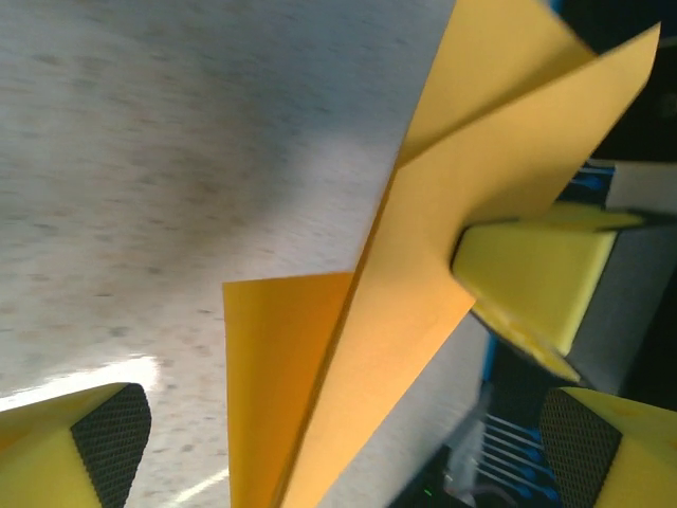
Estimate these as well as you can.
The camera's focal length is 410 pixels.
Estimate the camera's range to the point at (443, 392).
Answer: 51.0 centimeters
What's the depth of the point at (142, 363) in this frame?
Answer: 16.5 centimeters
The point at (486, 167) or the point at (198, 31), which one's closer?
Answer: the point at (486, 167)
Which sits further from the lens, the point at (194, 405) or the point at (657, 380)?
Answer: the point at (194, 405)
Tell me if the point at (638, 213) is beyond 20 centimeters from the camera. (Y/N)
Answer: N
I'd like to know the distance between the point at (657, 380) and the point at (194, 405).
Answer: 18.3 centimeters
